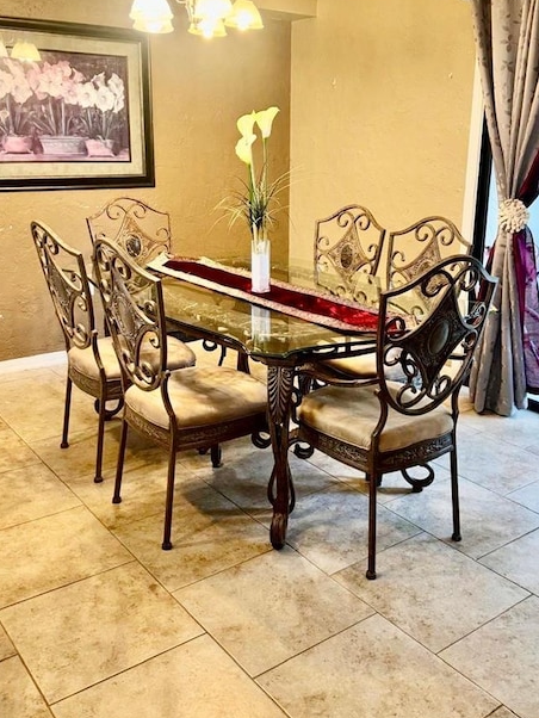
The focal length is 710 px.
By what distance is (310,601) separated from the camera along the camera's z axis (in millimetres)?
2395

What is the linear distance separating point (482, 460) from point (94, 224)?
275 cm

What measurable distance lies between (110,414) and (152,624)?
1.17 meters

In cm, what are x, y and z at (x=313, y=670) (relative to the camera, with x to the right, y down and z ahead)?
(13, 89, 211)

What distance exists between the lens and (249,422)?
279cm

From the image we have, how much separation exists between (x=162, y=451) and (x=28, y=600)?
1184 millimetres

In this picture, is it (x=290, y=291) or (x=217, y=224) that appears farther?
(x=217, y=224)

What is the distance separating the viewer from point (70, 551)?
8.79 feet

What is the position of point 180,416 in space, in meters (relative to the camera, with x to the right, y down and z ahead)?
(-0.33, 0.21, 2.68)

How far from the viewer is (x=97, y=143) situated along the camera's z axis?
4.47 meters

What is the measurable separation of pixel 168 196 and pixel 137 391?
2.32 m

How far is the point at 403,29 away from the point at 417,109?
498 mm

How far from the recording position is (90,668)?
213 centimetres

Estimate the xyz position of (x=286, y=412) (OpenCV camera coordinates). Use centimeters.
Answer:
(6, 19, 257)

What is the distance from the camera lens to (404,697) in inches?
79.0

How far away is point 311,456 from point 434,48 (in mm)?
2473

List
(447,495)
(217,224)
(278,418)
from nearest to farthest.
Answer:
(278,418)
(447,495)
(217,224)

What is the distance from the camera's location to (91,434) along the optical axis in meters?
3.67

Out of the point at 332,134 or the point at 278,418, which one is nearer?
the point at 278,418

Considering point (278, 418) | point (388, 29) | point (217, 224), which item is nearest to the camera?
point (278, 418)

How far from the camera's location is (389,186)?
4.49 meters

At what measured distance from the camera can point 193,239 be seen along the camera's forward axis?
16.5 feet

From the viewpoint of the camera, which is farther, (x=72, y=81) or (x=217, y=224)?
(x=217, y=224)
